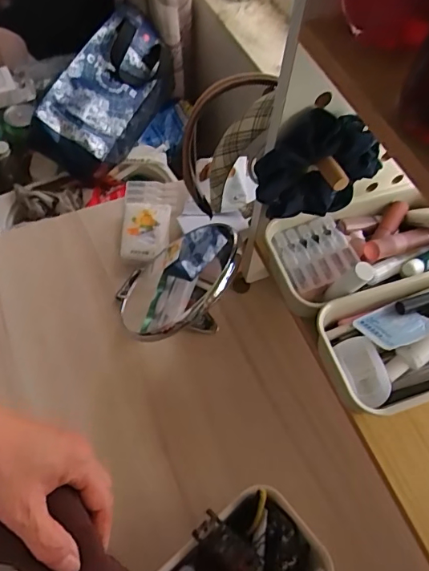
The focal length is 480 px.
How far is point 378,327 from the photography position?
40.9 centimetres

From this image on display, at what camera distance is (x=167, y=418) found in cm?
49.2

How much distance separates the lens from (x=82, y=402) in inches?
19.02

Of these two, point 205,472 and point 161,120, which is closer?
point 205,472

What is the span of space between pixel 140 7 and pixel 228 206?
51.6 cm

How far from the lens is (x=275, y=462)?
49.9cm

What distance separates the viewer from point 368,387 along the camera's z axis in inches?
15.55

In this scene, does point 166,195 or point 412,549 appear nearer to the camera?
point 412,549

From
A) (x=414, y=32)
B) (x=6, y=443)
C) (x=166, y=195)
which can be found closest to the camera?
(x=414, y=32)

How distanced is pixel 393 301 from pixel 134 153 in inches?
22.58

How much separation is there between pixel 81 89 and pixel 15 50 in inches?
7.77

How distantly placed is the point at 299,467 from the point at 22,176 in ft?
2.08

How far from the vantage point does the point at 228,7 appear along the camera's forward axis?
0.94m

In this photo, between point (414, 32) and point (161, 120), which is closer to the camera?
point (414, 32)

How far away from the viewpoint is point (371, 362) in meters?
0.40

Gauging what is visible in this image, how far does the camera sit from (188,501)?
1.546 ft

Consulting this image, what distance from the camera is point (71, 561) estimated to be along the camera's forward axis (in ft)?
1.02

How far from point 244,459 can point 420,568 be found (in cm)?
18.4

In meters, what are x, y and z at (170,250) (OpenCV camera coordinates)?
(-0.055, -0.044, 0.597)

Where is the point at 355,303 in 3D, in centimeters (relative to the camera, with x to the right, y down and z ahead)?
(12.2, 1.6, 41.6)

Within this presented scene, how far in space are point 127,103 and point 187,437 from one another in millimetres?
563

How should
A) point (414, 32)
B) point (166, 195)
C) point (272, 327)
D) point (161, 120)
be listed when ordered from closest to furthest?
point (414, 32), point (272, 327), point (166, 195), point (161, 120)

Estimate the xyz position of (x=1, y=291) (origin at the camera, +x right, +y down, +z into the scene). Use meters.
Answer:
(-0.241, 0.007, 0.540)
